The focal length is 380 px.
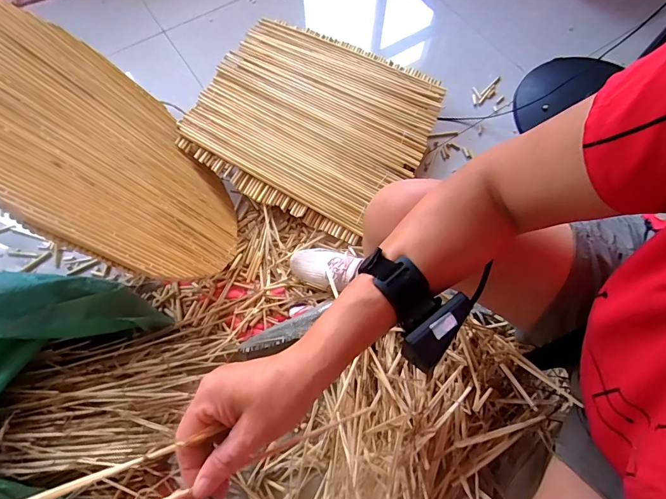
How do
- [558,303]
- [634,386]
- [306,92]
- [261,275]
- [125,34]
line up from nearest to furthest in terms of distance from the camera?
[634,386] → [558,303] → [261,275] → [306,92] → [125,34]

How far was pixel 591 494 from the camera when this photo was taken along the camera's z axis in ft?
1.312

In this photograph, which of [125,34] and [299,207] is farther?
[125,34]

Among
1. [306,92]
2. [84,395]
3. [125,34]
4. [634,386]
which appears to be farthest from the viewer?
[125,34]

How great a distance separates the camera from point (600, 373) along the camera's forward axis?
322 mm

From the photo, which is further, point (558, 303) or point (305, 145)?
point (305, 145)

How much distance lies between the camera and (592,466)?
420 millimetres

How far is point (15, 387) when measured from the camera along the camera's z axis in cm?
65.7

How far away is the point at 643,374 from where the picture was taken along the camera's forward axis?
27.8 cm

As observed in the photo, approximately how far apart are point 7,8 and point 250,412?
80.1 centimetres

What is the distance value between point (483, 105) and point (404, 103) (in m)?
0.276

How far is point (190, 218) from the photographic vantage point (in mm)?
713

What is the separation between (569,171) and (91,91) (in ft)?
2.608

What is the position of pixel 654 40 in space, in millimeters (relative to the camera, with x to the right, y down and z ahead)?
(667, -435, 767)

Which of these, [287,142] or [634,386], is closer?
[634,386]

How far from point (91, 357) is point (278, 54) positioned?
0.825m

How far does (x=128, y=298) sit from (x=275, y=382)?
1.846 ft

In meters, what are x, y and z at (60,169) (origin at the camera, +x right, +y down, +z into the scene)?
(-0.372, -0.110, 0.508)

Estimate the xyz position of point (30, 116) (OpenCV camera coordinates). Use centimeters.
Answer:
(-42.8, -18.9, 52.3)

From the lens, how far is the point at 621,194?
0.796 feet

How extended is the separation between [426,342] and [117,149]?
62.7 centimetres

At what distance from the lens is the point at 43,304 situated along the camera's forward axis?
695 mm

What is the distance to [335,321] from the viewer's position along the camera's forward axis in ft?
0.974
